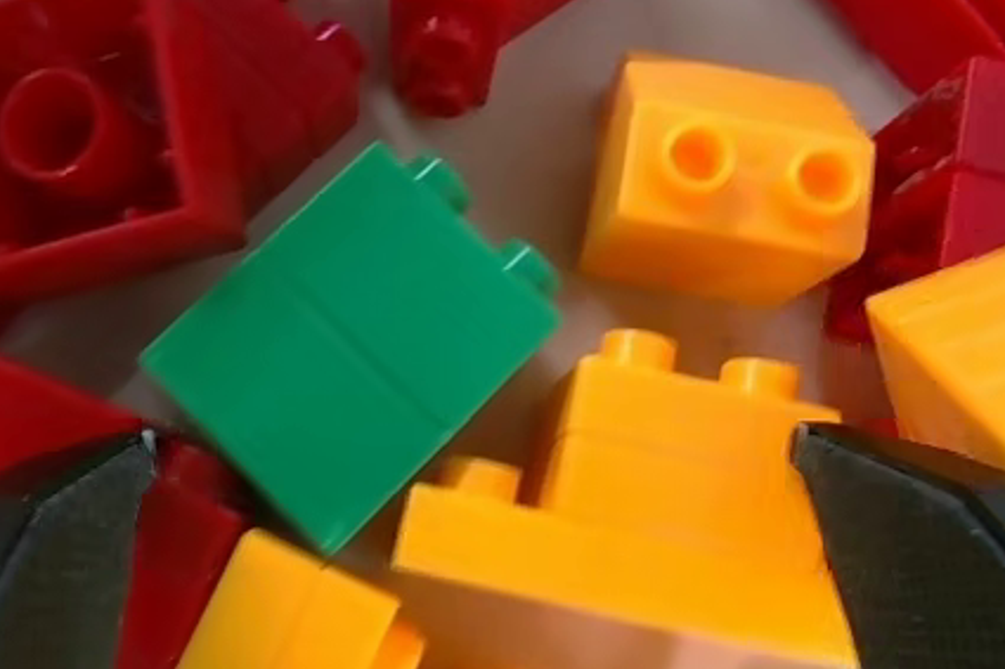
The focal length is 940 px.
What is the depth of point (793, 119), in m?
0.11
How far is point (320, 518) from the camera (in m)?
0.10
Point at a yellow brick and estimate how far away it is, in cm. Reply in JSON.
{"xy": [736, 173], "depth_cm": 10.8}
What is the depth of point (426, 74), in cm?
12.4
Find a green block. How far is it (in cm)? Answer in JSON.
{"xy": [336, 358], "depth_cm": 10.5}
